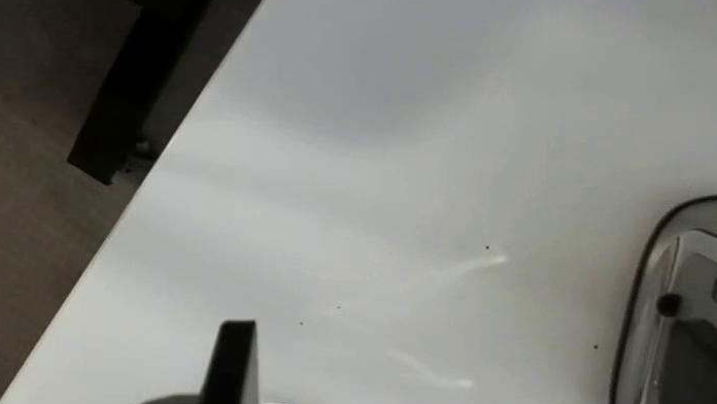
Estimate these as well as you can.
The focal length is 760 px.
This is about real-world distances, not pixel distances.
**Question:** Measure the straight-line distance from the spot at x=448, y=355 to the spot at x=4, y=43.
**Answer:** 1062 mm

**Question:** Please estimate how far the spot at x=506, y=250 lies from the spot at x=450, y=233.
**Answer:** 38 mm

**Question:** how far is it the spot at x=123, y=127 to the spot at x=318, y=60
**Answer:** 770 mm

